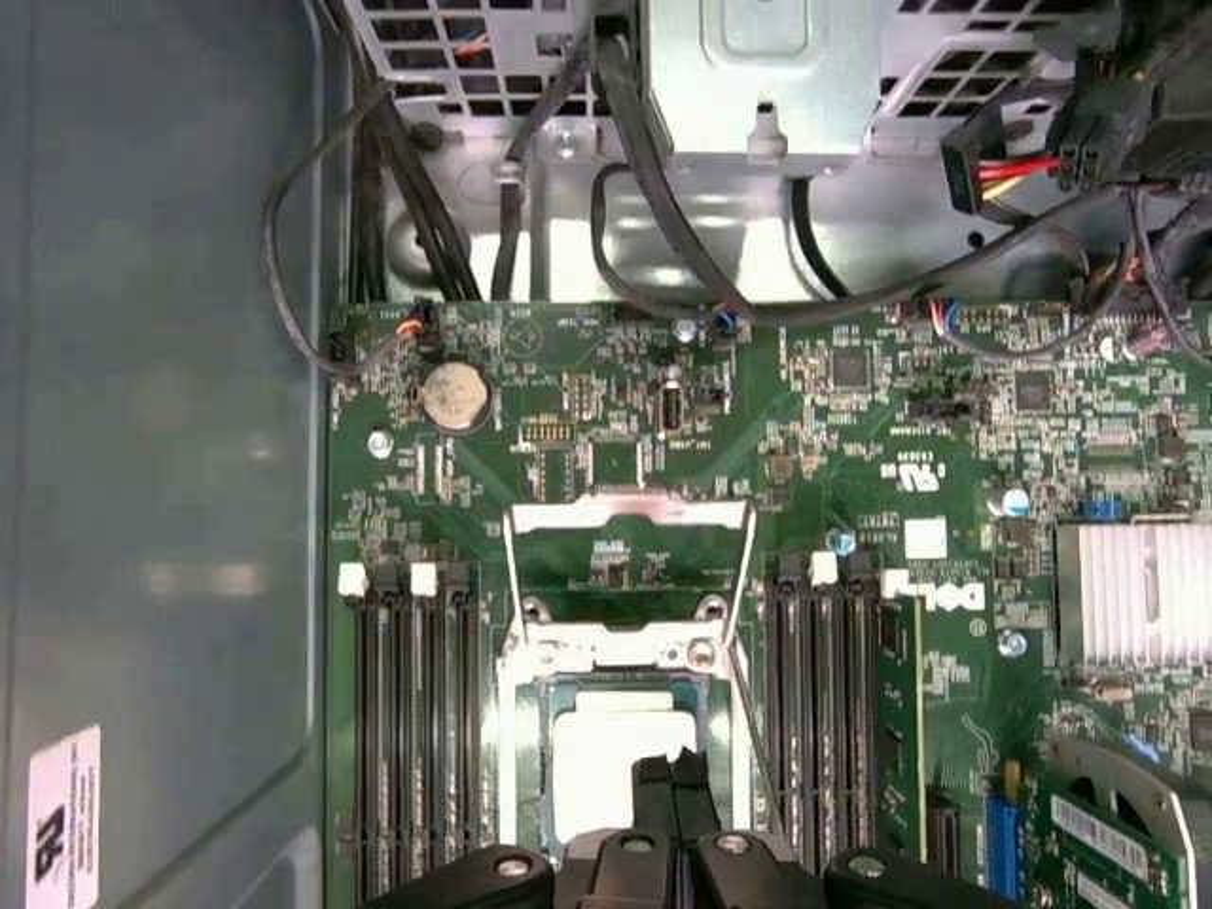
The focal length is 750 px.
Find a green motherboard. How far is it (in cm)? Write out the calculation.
Position in the image: (915, 478)
Edges: (329, 603), (1081, 607)
Size in pixels = sqrt((1081 - 329)^2 + (607 - 603)^2) = 752 px
Physical size ≈ 22.7 cm
Depth = focal length * physical size / size in pixels = 750 * 22.7 / 752 = 22.6 cm
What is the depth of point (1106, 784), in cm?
18.5
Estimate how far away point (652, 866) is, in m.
0.098
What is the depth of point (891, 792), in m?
0.215
